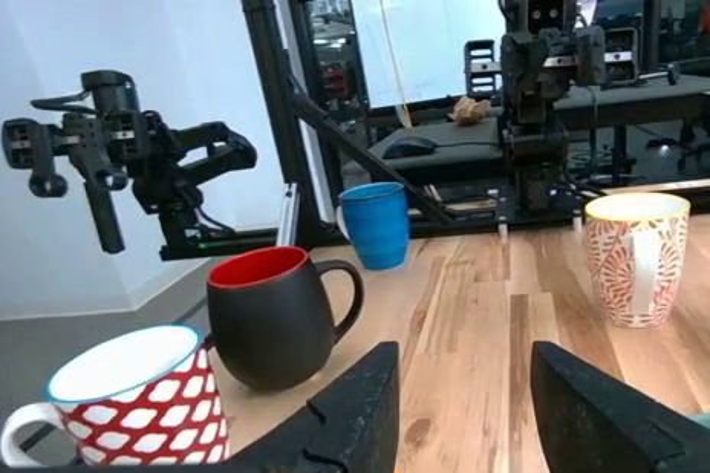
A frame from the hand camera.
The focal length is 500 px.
**Question:** Can you tell me whether the white handle located at column 40, row 412 or the blue mug is closer to the camera? Answer in JSON.
**Answer:** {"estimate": "white handle"}

**Question:** width of the blue mug (cm)? Answer in JSON.
**Answer:** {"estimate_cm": 9.4}

**Question:** Please give distance of the white handle located at column 40, row 412 from the blue mug located at column 374, row 212. In cm, please. Answer in JSON.
**Answer:** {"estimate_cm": 43.5}

